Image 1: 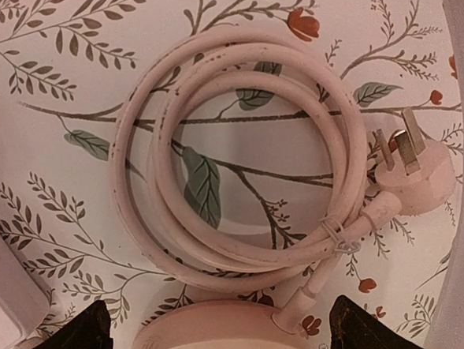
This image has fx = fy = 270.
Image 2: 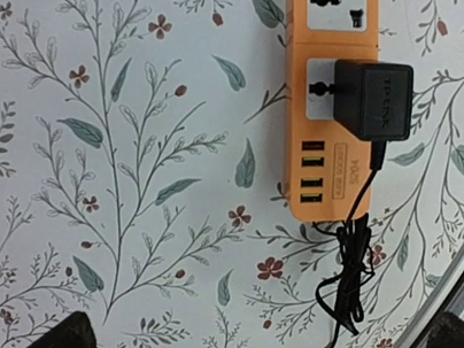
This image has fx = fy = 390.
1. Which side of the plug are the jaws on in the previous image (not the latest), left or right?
left
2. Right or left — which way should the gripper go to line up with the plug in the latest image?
right
